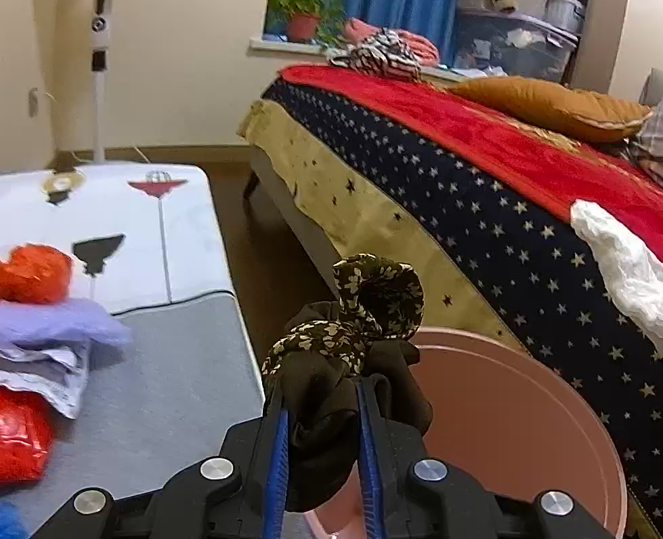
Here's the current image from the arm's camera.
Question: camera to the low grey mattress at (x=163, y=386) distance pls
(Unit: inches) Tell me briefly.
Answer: 9.5 inches from the camera.

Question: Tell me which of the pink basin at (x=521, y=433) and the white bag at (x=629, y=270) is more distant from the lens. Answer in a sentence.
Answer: That's the pink basin.

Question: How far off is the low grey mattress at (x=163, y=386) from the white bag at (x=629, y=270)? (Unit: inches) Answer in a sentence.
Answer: My estimate is 10.3 inches.

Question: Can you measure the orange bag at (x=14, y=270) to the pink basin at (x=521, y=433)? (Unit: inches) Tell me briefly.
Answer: ~17.2 inches

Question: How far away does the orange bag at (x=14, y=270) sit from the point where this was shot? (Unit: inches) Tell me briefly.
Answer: Approximately 9.3 inches.

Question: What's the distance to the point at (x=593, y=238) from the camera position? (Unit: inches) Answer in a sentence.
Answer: Its depth is about 6.0 inches.

